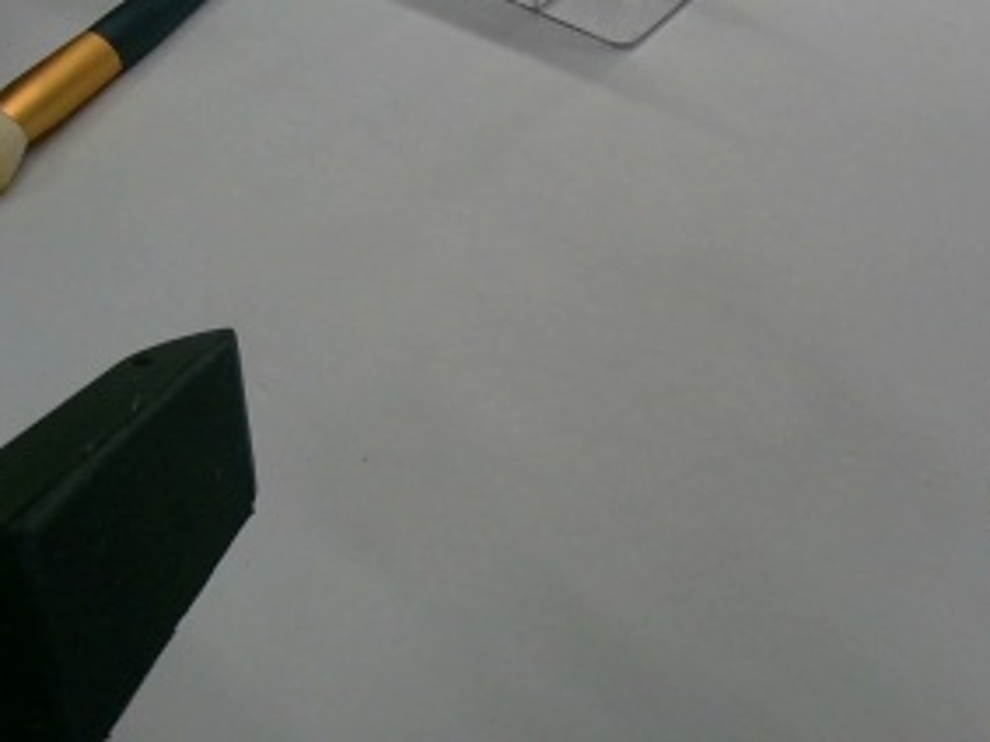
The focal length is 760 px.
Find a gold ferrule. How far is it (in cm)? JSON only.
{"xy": [40, 99], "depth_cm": 25.3}
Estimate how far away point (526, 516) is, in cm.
17.9
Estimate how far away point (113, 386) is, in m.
0.074
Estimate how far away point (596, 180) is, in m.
0.243
